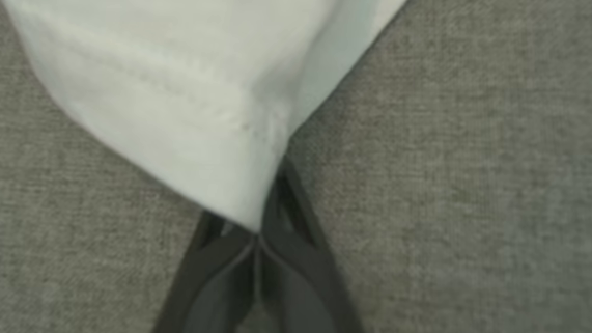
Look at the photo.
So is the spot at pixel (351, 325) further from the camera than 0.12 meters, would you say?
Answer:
No.
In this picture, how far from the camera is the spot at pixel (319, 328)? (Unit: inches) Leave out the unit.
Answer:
2.6
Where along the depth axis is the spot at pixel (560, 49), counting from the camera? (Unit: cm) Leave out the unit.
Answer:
9.2
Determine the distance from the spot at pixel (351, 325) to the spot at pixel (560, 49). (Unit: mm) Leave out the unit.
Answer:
61
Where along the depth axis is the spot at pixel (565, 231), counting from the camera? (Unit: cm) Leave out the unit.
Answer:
8.6
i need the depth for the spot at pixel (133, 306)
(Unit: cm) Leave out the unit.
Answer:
9.4
